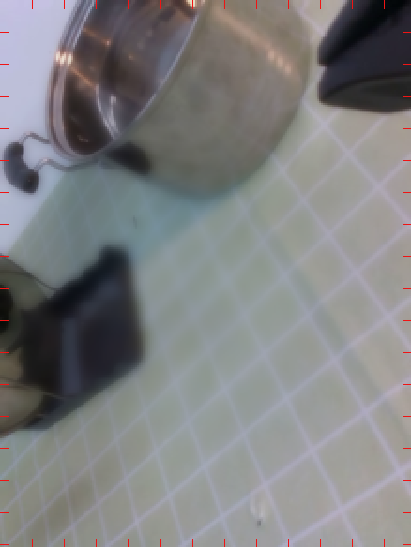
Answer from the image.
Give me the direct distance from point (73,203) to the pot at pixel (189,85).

The distance is about 367 mm.

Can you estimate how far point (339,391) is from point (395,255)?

I get 101 mm.

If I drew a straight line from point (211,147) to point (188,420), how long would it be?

Just about 234 mm.

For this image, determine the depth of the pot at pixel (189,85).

About 382 mm.

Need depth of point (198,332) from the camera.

About 471 mm from the camera.

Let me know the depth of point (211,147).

The depth is 431 mm.

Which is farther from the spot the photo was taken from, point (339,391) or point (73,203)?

It would be point (73,203).

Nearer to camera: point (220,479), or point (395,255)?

It looks like point (395,255) is nearer.

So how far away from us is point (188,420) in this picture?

451 mm.

